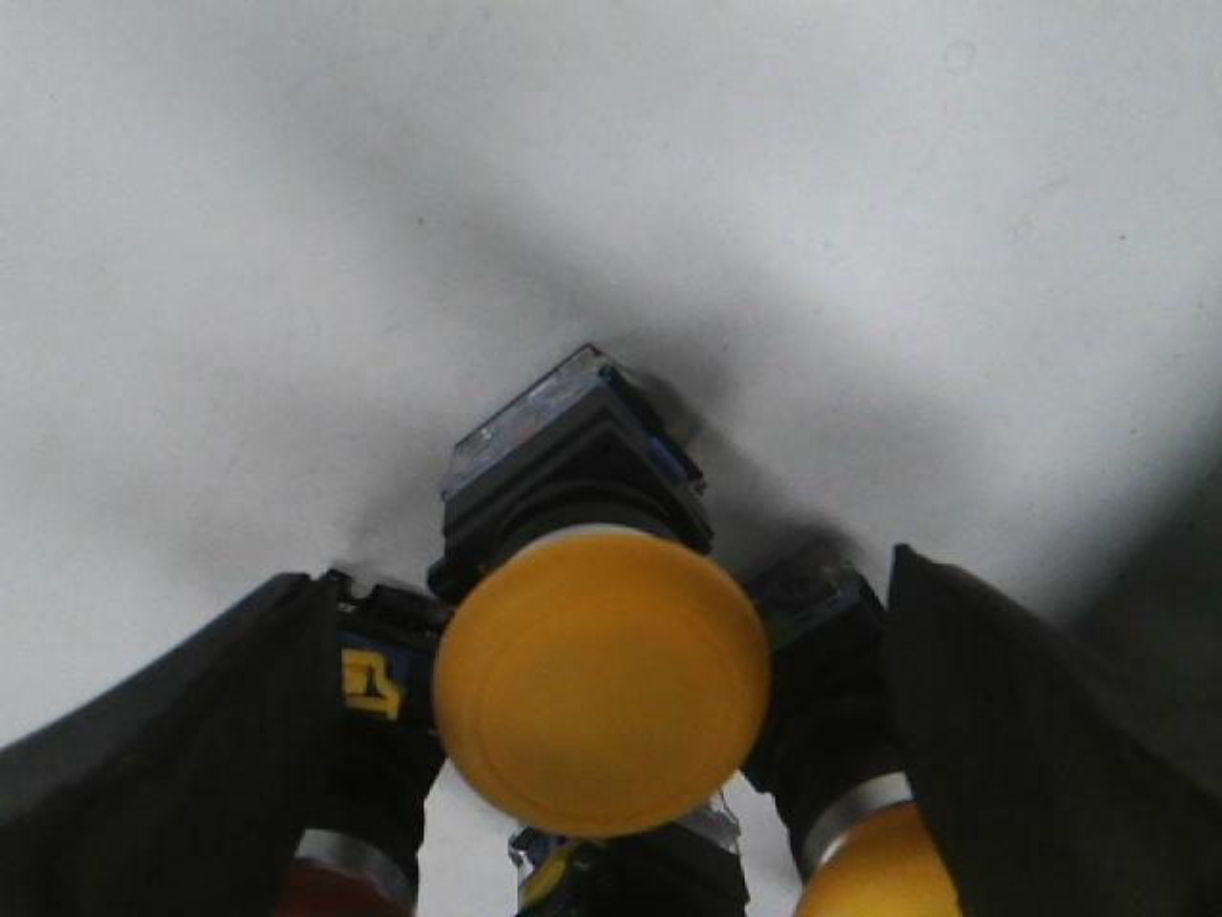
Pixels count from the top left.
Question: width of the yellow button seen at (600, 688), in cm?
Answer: 4 cm

